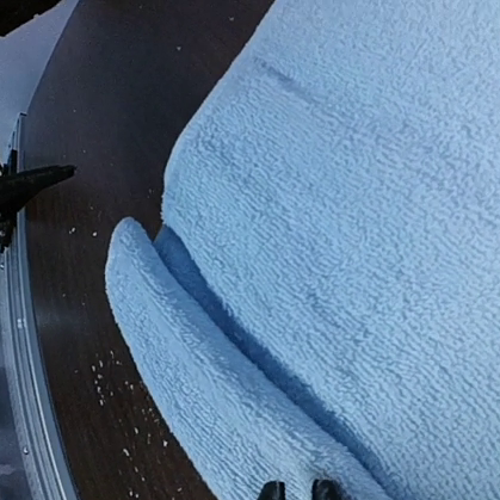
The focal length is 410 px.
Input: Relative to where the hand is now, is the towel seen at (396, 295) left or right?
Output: right
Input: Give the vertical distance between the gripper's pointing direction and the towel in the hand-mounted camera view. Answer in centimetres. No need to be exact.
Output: 4 cm up
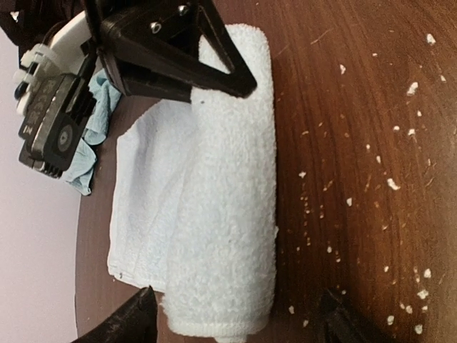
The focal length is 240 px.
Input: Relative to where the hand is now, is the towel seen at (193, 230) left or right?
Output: left
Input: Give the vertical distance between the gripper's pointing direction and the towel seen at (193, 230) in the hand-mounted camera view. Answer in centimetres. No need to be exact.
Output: 3 cm up
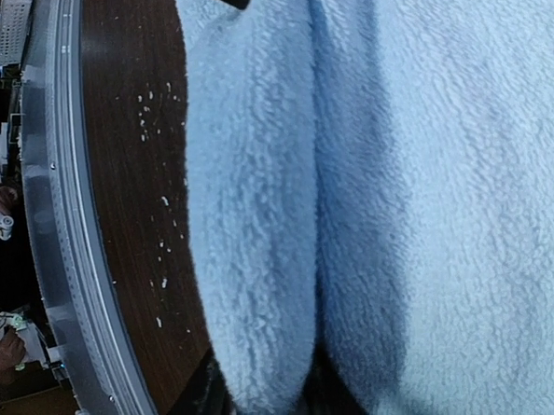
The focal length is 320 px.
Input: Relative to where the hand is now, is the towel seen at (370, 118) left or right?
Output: right
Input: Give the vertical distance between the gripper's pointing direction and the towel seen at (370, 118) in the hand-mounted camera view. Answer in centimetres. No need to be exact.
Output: 7 cm up
